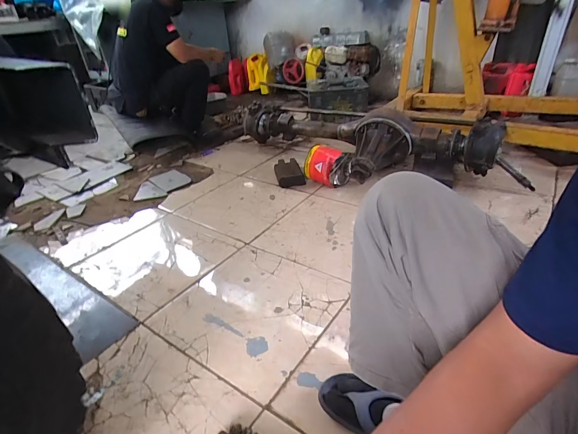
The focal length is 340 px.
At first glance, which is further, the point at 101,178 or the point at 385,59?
the point at 385,59

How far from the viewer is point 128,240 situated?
3.965ft

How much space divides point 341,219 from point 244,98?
190.0 cm

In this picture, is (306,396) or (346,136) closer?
(306,396)

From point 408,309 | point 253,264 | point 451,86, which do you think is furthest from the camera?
point 451,86

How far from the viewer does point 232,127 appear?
2.19m

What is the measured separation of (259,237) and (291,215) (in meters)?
0.17

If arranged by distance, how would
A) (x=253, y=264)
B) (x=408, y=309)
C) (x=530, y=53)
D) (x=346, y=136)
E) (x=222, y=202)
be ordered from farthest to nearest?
(x=530, y=53) > (x=346, y=136) > (x=222, y=202) > (x=253, y=264) > (x=408, y=309)

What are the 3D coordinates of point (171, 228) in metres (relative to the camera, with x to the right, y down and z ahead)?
(-0.434, 0.041, 1.276)

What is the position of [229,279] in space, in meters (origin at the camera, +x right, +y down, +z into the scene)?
(-0.173, 0.184, 1.009)

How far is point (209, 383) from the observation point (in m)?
0.72

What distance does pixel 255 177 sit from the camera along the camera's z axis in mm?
1675

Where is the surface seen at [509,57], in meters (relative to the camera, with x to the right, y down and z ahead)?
(1.219, -0.881, 1.906)

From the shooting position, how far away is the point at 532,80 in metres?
1.80

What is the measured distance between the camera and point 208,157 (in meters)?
1.84

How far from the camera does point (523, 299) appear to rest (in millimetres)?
284

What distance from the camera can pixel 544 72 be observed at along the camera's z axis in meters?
1.77

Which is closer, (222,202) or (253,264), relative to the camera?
(253,264)

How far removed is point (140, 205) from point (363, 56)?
1.78 metres

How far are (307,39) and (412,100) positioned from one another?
1.07 metres

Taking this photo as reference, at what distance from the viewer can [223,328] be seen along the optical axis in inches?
33.47

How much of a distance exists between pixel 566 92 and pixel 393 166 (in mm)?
1136

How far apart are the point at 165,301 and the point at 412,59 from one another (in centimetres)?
191.4
